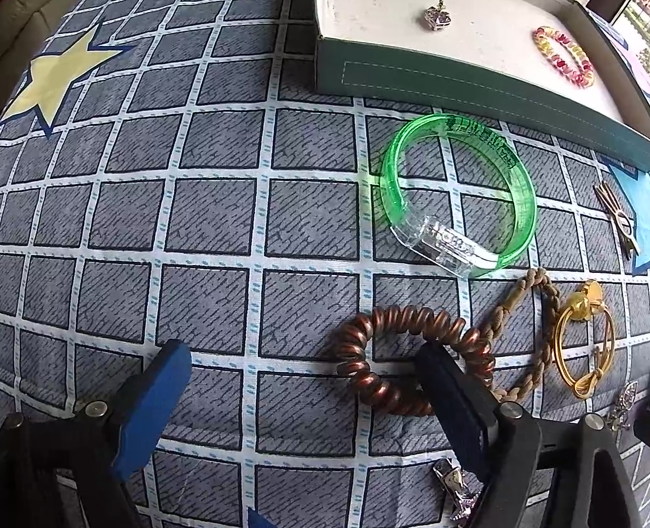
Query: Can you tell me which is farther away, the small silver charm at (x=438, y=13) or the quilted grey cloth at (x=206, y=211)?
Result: the small silver charm
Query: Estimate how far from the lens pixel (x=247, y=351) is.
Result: 117 mm
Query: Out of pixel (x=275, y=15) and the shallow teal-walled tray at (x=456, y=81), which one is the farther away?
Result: pixel (x=275, y=15)
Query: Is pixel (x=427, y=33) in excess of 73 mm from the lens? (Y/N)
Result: Y
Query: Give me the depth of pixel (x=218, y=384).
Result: 113 mm
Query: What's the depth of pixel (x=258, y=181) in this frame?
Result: 133 mm
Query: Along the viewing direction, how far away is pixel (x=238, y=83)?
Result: 146 mm
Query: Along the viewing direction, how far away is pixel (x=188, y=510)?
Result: 98 mm
